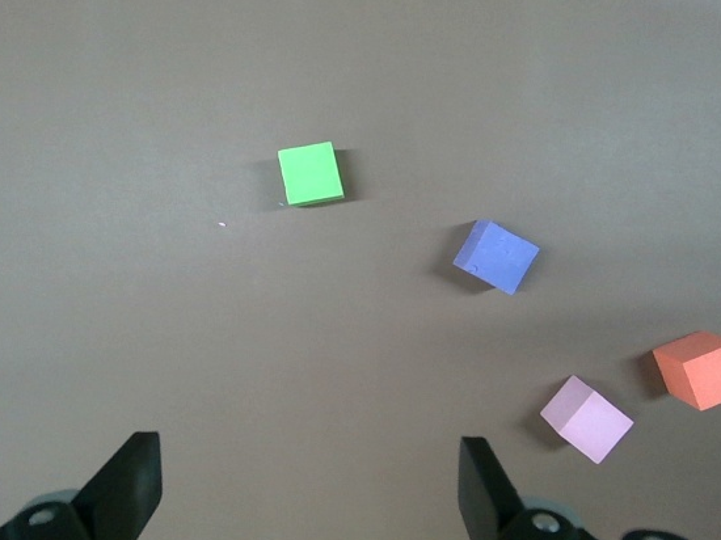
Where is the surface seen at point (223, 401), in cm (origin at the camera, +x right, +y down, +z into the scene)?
(-17.2, 16.5, 62.8)

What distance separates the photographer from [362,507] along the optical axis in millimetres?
643

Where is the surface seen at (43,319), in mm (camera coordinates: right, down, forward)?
(-397, 62, 617)

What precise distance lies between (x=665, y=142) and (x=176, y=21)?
0.591m

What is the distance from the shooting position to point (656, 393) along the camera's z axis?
63.4 centimetres

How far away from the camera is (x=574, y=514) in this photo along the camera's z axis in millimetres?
648

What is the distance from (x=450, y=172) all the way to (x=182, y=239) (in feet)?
1.085

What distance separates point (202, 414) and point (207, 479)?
0.085 metres

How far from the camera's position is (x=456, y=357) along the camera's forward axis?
24.64 inches

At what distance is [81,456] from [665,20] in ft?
2.892

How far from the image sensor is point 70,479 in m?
0.637

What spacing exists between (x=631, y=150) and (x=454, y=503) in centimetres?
48.2

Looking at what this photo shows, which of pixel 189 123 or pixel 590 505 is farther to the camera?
pixel 590 505

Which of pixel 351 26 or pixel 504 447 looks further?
pixel 504 447

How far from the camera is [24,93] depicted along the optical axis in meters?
0.592

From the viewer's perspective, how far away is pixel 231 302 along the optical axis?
0.617 m

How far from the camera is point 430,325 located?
62.2 cm

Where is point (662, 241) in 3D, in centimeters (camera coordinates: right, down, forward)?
(36.0, -3.4, 61.5)

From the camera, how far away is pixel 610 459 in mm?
642

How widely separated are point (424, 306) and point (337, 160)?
0.203 meters
